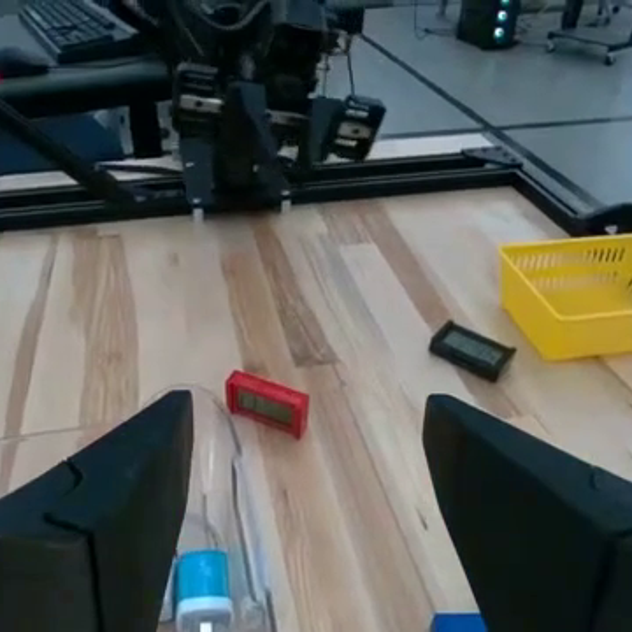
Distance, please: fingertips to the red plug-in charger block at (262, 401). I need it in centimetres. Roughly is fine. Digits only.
32

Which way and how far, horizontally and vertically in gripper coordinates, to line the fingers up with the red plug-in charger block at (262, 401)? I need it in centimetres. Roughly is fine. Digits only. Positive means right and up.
-1, -15

